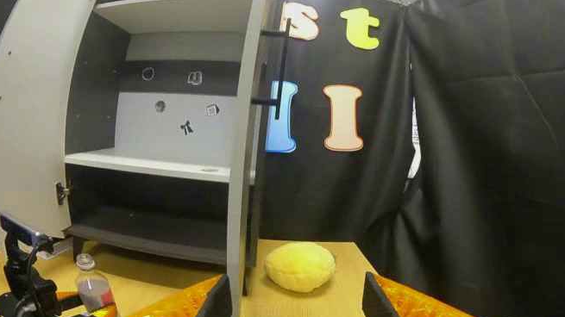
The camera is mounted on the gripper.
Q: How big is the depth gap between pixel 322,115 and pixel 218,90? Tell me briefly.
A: Just about 309 millimeters.
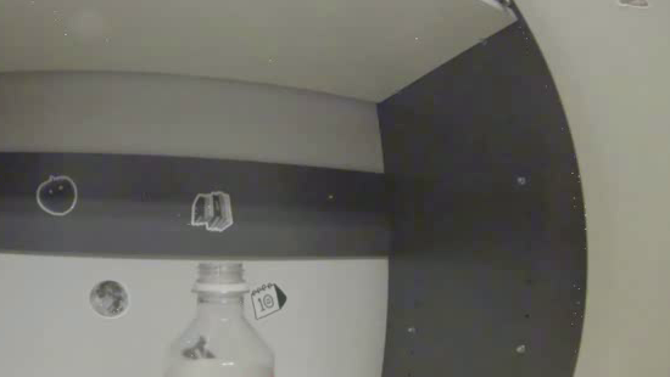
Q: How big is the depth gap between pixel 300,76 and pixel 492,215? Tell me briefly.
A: Just about 90 millimeters.
